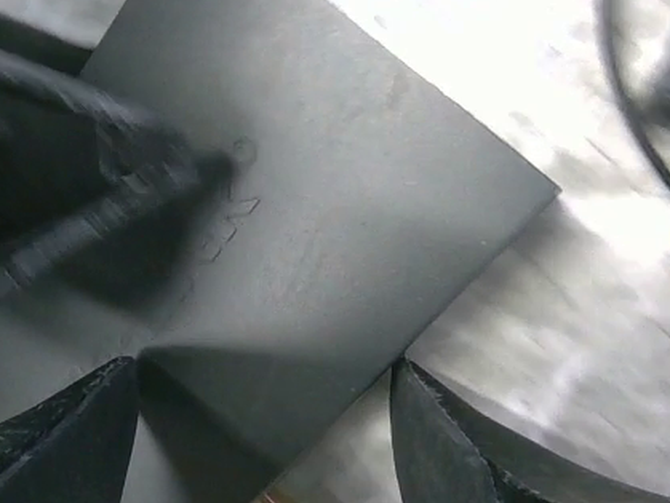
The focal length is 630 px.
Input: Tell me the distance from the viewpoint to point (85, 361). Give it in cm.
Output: 15.2
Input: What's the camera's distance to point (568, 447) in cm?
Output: 14.3
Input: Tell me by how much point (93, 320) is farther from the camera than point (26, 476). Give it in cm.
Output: 6.7
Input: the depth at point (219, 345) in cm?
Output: 14.2
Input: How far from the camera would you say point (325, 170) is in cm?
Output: 13.2
